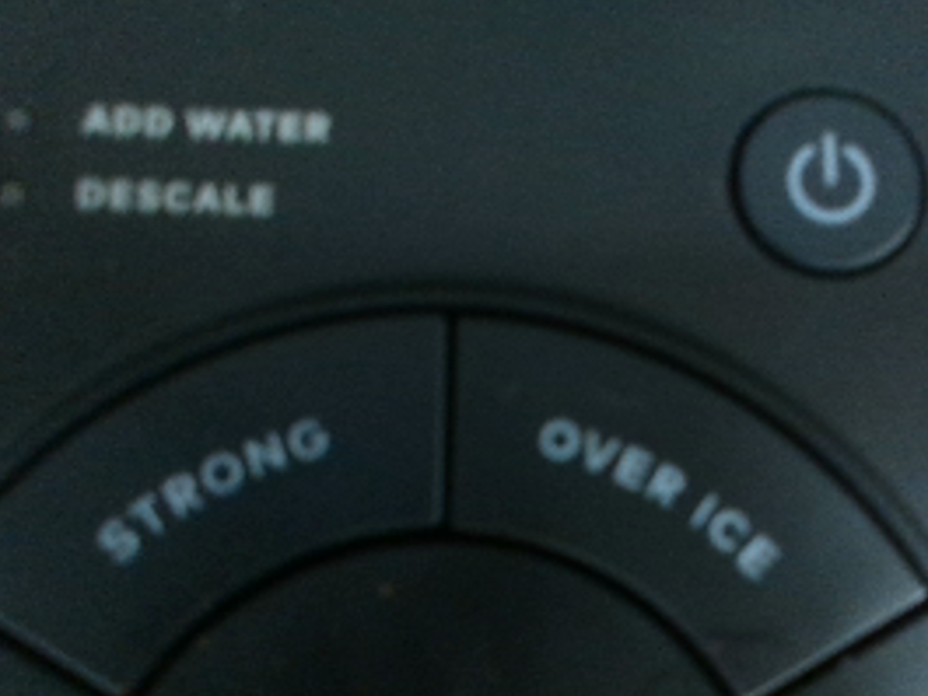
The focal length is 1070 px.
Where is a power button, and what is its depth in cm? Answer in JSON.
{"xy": [828, 187], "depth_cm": 6.8}
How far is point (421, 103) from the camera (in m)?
0.07
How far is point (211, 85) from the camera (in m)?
0.07
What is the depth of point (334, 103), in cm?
6.7
